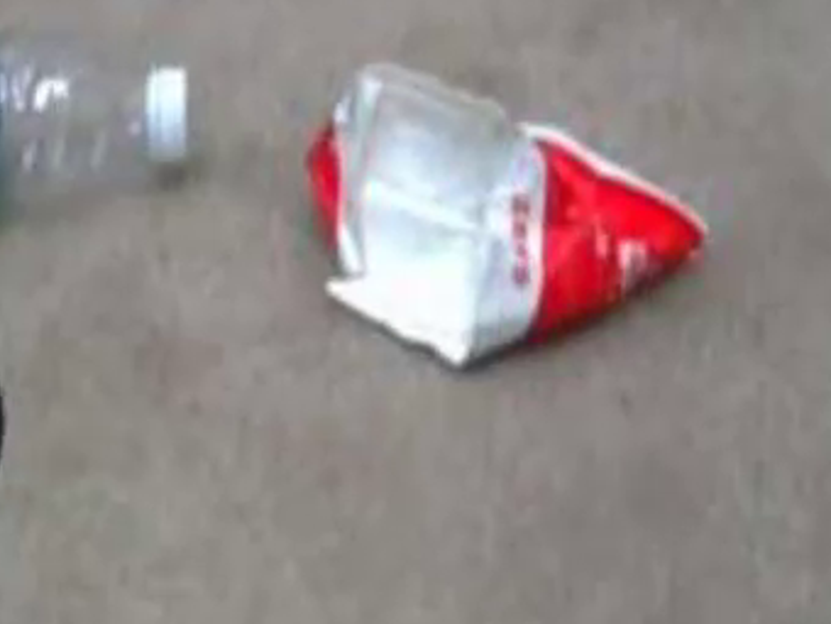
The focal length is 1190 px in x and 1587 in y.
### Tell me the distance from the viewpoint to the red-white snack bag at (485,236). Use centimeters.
Looks like 45.8 centimeters.

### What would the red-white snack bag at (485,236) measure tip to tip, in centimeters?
Somewhere around 13.7 centimeters.

